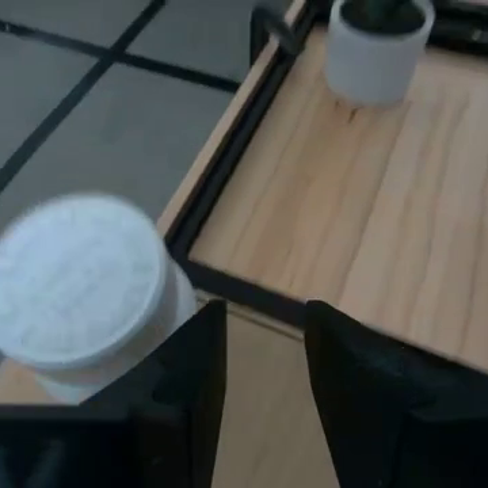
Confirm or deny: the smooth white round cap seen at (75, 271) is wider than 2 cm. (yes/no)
yes
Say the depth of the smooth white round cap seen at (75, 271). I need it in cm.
around 9.7 cm
